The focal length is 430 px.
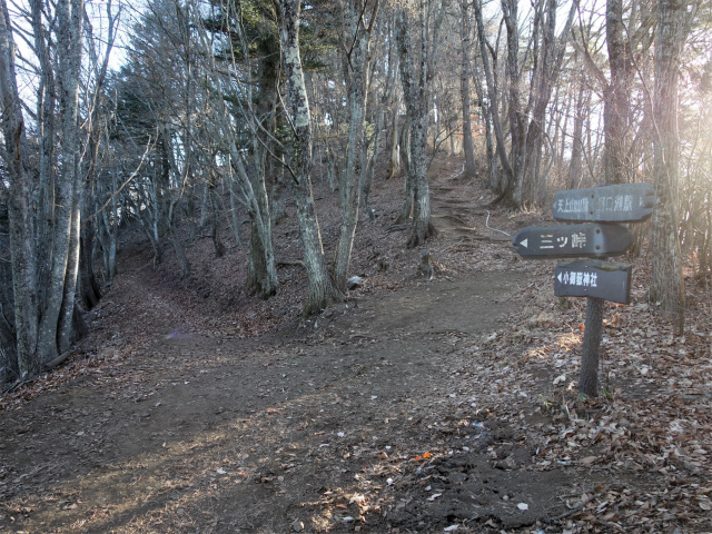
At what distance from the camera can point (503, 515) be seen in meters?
3.12

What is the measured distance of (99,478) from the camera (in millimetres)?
4359

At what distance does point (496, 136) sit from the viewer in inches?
711

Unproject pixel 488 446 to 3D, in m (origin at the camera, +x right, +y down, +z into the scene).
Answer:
(1.28, 1.72, 4.10)

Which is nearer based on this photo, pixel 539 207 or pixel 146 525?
pixel 146 525

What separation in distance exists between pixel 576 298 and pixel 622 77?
412 cm

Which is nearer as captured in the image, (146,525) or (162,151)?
(146,525)

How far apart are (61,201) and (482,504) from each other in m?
8.62

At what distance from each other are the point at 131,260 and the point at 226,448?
2982 centimetres

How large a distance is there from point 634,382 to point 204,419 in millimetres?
5160

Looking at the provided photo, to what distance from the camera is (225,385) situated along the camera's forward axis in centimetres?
687

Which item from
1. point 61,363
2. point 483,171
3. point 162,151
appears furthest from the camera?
point 483,171

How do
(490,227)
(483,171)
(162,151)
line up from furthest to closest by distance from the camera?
(483,171) > (162,151) > (490,227)

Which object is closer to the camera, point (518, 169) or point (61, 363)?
point (61, 363)

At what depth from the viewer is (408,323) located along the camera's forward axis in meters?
8.80

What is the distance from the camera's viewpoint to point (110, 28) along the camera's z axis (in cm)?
982

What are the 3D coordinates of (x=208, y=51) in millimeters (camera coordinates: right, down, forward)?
(-4010, -5856, 11633)

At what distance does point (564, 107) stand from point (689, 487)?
868 inches

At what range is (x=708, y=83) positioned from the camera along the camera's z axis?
744 centimetres

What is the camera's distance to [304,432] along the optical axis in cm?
514

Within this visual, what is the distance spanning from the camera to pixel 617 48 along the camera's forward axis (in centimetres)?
781

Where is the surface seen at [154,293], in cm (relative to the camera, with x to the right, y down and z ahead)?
(-938, 122, 1988)

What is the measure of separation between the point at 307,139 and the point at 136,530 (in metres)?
7.67
